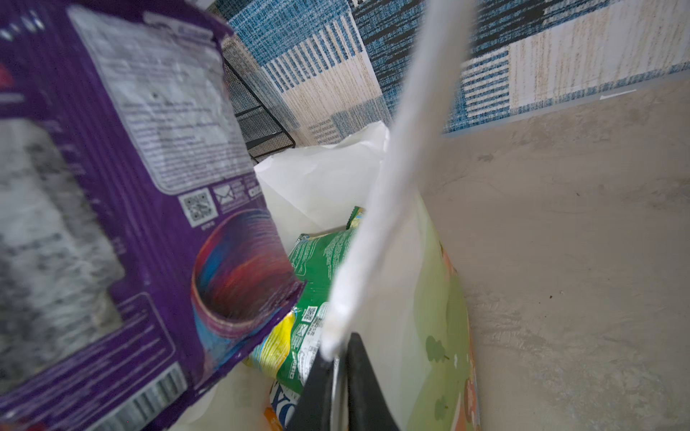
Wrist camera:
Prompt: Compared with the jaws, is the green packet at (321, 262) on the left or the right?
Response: Left

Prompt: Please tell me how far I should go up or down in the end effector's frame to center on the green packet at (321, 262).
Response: Down 0.042m

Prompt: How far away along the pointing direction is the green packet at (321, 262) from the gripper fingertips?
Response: 0.107m

